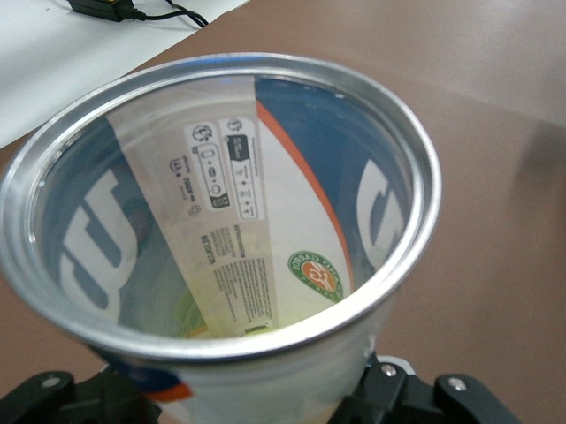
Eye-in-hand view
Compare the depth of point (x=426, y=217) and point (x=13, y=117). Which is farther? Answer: point (x=13, y=117)
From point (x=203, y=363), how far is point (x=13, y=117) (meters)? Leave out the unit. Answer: 0.480
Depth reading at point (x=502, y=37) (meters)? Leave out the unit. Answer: 0.484
